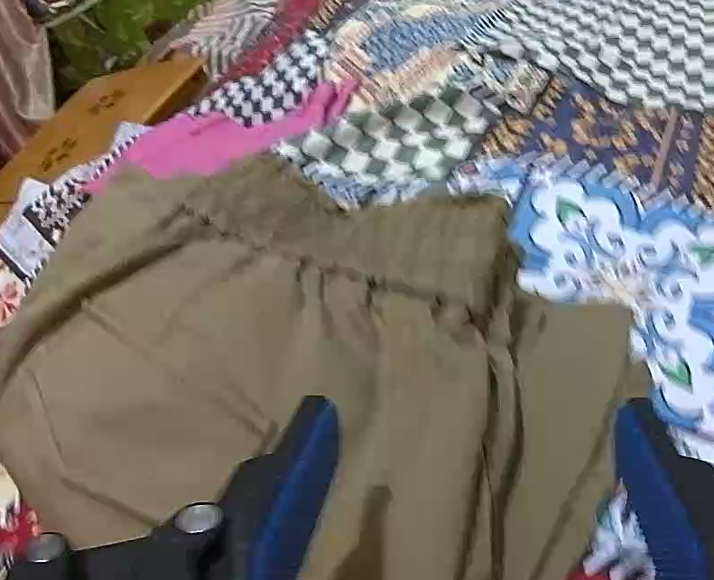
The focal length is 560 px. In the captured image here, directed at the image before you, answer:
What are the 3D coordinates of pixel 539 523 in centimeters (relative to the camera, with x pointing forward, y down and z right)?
(16.2, 7.6, 5.6)

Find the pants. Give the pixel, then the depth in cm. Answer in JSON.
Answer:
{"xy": [310, 362], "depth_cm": 19.4}

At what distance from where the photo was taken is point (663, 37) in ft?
1.279

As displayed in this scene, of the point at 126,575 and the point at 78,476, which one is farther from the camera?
the point at 78,476

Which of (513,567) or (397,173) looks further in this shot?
(397,173)

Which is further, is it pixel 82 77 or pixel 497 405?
pixel 82 77

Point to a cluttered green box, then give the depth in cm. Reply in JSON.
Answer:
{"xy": [138, 1], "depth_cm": 137.3}

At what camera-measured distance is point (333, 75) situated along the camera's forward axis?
513mm

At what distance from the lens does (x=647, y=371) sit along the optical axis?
0.198m

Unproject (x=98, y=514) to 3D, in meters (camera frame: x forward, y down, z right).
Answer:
(0.164, 0.074, -0.091)

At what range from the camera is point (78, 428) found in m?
0.187

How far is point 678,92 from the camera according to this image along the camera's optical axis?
1.166 ft

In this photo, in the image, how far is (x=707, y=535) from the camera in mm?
62

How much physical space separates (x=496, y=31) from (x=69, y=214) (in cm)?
43.1

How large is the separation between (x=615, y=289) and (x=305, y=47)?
43.8 centimetres

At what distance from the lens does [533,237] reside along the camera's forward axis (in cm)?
27.9

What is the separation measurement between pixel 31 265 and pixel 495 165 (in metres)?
0.405

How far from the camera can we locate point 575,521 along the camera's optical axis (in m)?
0.161

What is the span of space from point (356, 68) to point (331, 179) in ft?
0.654
